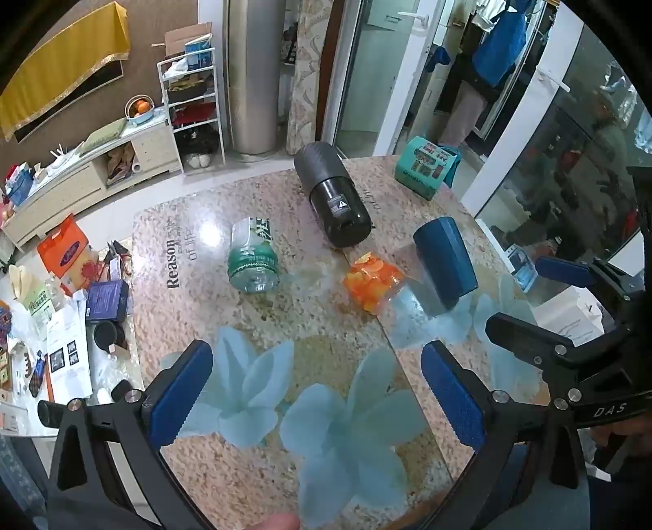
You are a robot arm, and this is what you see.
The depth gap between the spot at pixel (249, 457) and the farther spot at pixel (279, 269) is 12cm.
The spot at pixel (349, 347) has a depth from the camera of 30cm.
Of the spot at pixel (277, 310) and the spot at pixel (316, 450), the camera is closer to the spot at pixel (316, 450).
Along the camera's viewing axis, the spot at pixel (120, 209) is 123cm out.
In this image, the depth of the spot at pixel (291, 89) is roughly 134cm.
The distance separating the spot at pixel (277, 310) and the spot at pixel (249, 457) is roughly 19cm.
